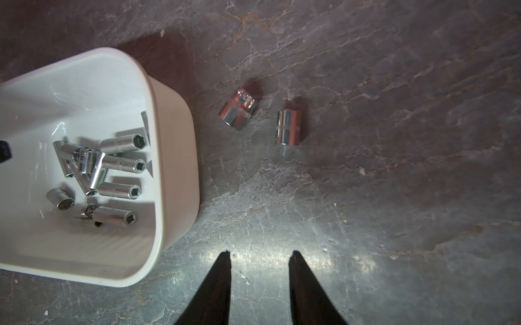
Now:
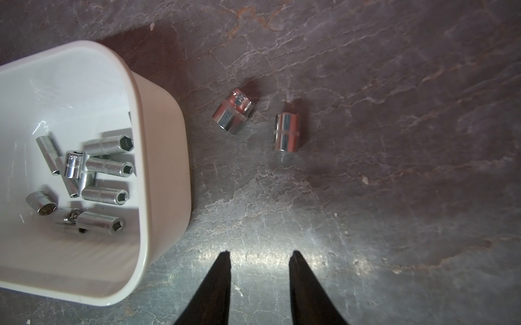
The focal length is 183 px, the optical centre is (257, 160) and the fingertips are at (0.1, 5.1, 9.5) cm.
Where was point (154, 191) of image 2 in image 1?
[168, 182]
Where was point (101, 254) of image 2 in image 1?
[116, 245]
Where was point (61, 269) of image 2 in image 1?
[79, 257]
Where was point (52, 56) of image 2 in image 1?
[75, 62]
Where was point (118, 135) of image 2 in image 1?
[131, 134]
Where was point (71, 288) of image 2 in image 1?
[90, 272]
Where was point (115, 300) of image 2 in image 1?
[131, 281]
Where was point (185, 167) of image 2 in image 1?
[193, 162]
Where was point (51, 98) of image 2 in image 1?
[69, 101]
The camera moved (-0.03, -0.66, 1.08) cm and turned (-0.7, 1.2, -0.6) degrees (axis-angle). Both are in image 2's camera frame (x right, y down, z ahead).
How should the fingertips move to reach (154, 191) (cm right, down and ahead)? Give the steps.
Match in image 1: (168, 182)
Lens distortion: small
Corrected for the turn = (168, 182) rotated by (0.7, -1.2, 0.6) degrees = (163, 179)
Shift in y = 179 − 191 = -12 px
Pixels from centre = 179 − 160 = 19 px
Depth = (focal length × move down − pixels from centre × move ahead) ÷ shift = (183 × (-0.66) − 19 × 1.08) ÷ (-12) = (-120.78 − 20.52) ÷ (-12) = -141.3 ÷ (-12) = 11.8 cm
Right of the camera = (x − centre x) × depth ÷ focal length = (154 − 257) × 11.8 ÷ 183 = -6.6 cm
Down from the camera = (y − centre y) × depth ÷ focal length = (191 − 160) × 11.8 ÷ 183 = 2.0 cm
From the fingertips = (right, down, depth) − fingertips = (-6.6, 2.0, 11.8) − (0.1, 5.1, 9.5) = (-6.7, -3.1, 2.3) cm
Between the fingers? no
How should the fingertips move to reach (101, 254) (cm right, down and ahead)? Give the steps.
Match in image 1: (116, 245)
Lens distortion: small
Corrected for the turn = (116, 245) rotated by (0.7, -1.2, 0.6) degrees = (110, 242)
Shift in y = 242 − 254 = -12 px
Pixels from centre = 242 − 160 = 82 px
Depth = (focal length × move down − pixels from centre × move ahead) ÷ shift = (183 × (-0.66) − 82 × 1.08) ÷ (-12) = (-120.78 − 88.56) ÷ (-12) = -209.34 ÷ (-12) = 17.4 cm
Right of the camera ≈ -14.8 cm
Down from the camera ≈ 8.4 cm
From the fingertips = (right, down, depth) − fingertips = (-14.8, 8.4, 17.4) − (0.1, 5.1, 9.5) = (-14.9, 3.3, 7.9) cm
Between the fingers? no
